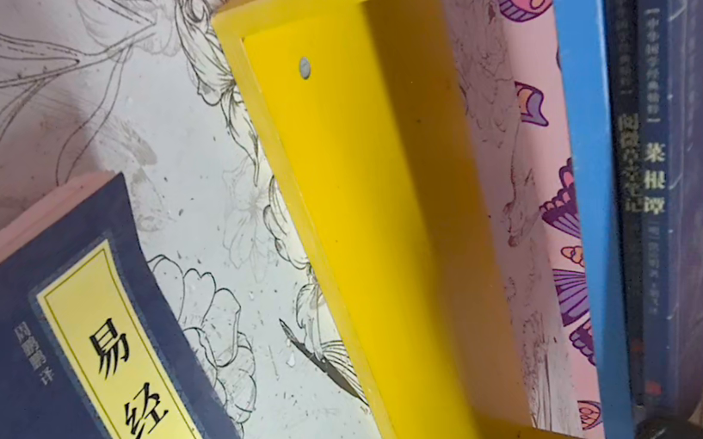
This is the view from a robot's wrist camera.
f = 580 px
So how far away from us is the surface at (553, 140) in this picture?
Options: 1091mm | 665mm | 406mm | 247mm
665mm
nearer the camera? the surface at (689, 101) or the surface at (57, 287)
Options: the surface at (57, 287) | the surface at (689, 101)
the surface at (57, 287)
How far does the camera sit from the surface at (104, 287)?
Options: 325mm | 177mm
177mm
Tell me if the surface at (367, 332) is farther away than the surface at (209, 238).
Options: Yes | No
Yes
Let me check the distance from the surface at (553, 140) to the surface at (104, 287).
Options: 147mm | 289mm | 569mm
569mm
